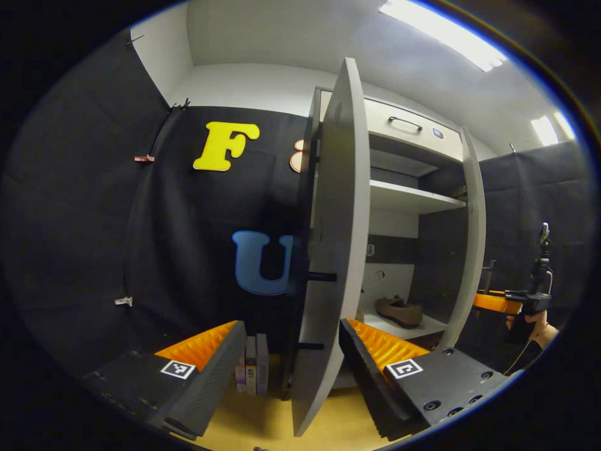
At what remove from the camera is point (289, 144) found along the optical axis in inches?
39.24

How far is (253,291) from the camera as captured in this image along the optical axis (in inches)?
34.67

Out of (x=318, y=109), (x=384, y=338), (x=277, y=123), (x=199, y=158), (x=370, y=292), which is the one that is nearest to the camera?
(x=384, y=338)

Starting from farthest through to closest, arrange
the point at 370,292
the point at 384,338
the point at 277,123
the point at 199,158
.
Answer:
the point at 277,123 → the point at 199,158 → the point at 370,292 → the point at 384,338

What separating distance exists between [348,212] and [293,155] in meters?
0.901

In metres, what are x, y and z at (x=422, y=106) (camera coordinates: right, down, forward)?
(1.175, -1.281, 1.312)

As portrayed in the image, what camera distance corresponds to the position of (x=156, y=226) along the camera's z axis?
74.5cm

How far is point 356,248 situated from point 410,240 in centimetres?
69.6

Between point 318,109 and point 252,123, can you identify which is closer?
point 318,109

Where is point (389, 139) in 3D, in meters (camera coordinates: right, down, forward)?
(0.255, -0.278, 0.481)

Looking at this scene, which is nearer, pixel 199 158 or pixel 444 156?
pixel 444 156

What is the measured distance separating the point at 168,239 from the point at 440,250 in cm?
111.8

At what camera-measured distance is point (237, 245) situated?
875 millimetres

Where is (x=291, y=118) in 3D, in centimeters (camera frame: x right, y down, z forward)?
(-4.7, -71.2, 102.2)

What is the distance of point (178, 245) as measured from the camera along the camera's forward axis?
0.780 m

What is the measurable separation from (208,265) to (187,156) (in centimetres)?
60.6

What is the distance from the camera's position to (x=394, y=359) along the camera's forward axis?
0.077 meters

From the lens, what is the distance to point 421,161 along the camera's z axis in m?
0.570

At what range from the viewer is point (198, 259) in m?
0.810

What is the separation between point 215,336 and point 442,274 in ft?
2.364

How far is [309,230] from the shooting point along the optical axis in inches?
16.55

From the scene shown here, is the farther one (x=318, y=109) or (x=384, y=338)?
(x=318, y=109)

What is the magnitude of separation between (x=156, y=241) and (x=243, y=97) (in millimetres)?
1041
